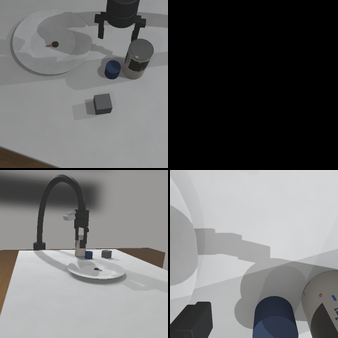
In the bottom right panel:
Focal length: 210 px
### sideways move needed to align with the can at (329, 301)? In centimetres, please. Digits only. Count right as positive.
+4.3

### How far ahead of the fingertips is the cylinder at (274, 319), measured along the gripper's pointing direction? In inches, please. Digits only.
2.3

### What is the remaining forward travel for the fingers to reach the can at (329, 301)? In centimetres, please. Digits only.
4.3

